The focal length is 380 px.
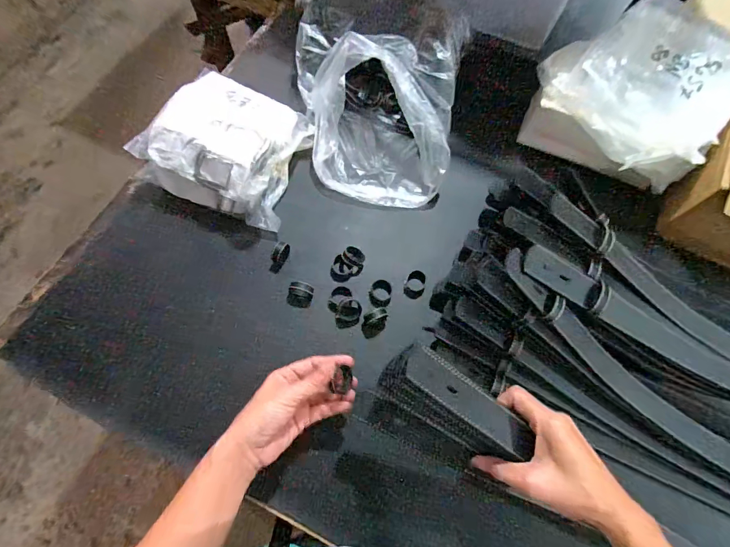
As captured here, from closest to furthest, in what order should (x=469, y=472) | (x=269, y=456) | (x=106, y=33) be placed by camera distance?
1. (x=269, y=456)
2. (x=469, y=472)
3. (x=106, y=33)

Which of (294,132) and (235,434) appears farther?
(294,132)

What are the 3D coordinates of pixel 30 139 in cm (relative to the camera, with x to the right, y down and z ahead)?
(-145.5, -58.6, 162.8)

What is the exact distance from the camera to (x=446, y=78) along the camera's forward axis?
21.83 inches

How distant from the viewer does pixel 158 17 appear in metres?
1.763

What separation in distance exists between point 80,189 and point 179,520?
200.0cm

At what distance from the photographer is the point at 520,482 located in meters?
0.350

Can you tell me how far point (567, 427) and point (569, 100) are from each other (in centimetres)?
44.8

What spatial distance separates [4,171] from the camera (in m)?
1.557

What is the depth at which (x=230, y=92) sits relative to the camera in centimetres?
55.2

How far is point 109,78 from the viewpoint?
1.792 metres

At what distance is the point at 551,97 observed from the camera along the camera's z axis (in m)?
0.562

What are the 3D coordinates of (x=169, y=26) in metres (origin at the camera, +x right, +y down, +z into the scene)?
(-0.953, -1.206, 1.824)

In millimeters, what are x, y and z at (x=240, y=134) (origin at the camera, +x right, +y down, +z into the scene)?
(-169, -190, 513)

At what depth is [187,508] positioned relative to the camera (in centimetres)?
32.5

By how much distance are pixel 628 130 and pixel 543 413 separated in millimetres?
403

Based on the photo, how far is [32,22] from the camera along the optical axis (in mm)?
1553

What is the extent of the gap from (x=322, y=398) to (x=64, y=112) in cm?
206.6

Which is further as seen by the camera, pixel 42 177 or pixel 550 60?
pixel 42 177

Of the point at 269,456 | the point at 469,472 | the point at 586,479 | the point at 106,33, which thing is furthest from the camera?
the point at 106,33

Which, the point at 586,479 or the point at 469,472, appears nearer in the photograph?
the point at 586,479

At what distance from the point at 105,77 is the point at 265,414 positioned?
2094mm

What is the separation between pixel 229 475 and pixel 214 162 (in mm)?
368
